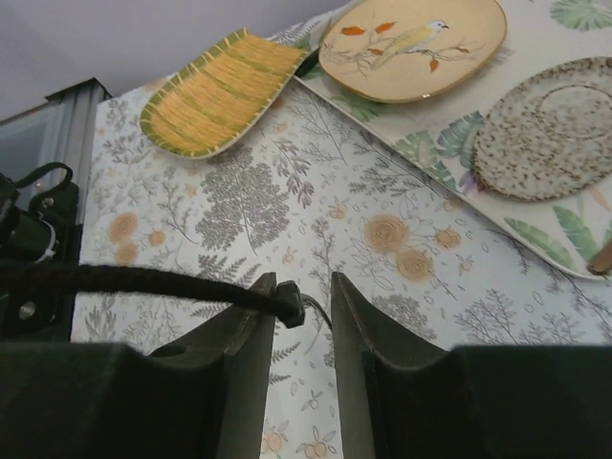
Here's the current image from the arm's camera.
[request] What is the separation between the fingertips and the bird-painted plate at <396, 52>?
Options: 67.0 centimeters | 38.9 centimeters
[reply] 38.9 centimeters
